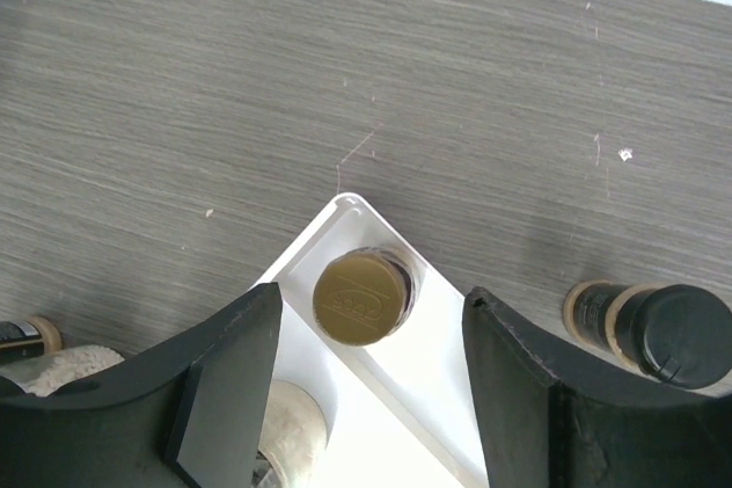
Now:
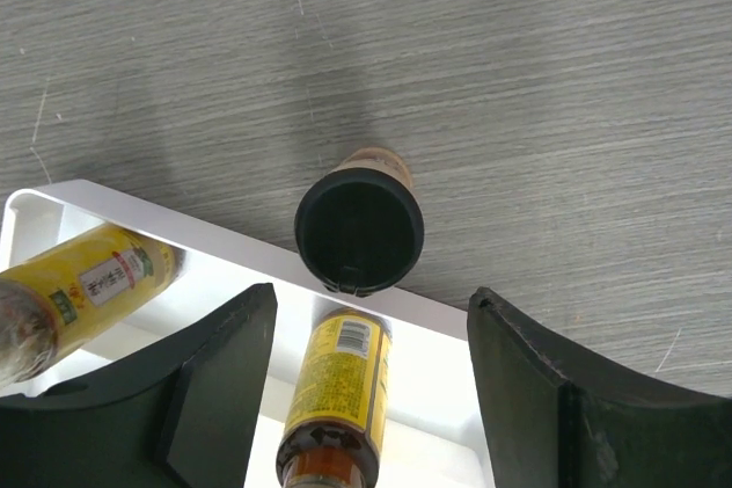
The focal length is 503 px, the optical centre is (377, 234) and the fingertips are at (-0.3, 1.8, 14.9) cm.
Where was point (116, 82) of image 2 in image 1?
[431, 149]
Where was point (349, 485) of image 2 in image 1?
out of view
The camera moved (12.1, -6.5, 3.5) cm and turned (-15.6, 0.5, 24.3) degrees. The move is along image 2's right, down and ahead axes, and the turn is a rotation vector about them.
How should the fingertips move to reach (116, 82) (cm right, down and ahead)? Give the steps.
Match in image 1: (431, 149)
Lens distortion: small
With the camera's turn undone = (431, 149) rotated by (15.6, -0.5, -24.3) degrees = (357, -14)
Shift in x = 357 − 116 = 241 px
Pixels from centre = 357 − 377 = -20 px
Depth = (focal length × move right − pixels from centre × move ahead) / shift = (503 × 12.1 − (-20) × 3.5) / 241 = (6086.3 − (-70)) / 241 = 6156.3 / 241 = 25.5 cm
Right of the camera = (x − centre x) × depth / focal length = (116 − 377) × 25.5 / 503 = -13.2 cm
Down from the camera = (y − centre y) × depth / focal length = (82 − 234) × 25.5 / 503 = -7.7 cm
Offset = (right, down, depth) − fingertips = (-13.2, -7.7, 25.5) − (-0.3, 1.8, 14.9) = (-12.9, -9.5, 10.6) cm
If I closed now, would that point be between the fingertips? no
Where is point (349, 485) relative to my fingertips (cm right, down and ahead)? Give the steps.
Match in image 1: out of view, so can't triangulate
Depth ≈ 15.8 cm
Right of the camera = (x − centre x) × depth / focal length = (349 − 377) × 15.8 / 503 = -0.9 cm
Down from the camera = (y − centre y) × depth / focal length = (485 − 234) × 15.8 / 503 = 7.9 cm
Offset = (right, down, depth) − fingertips = (-0.9, 7.9, 15.8) − (-0.3, 1.8, 14.9) = (-0.6, 6.1, 0.9) cm
If I closed now, would that point be between the fingertips? no
